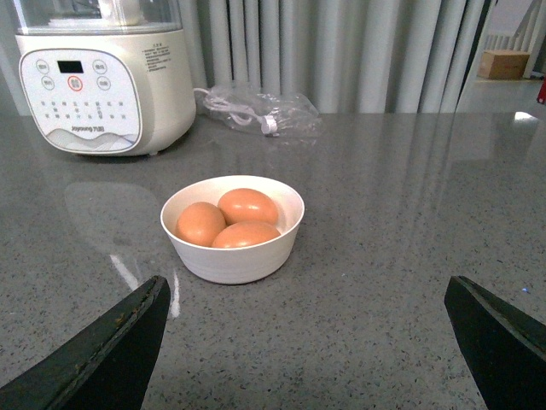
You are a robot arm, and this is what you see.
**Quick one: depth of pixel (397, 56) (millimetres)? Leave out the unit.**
694

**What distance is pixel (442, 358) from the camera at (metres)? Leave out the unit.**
0.214

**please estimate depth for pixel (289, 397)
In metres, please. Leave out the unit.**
0.194

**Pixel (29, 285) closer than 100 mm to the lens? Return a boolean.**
false

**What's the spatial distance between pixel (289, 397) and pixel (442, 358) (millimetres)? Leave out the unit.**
101

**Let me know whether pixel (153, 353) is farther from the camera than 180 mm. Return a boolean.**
false

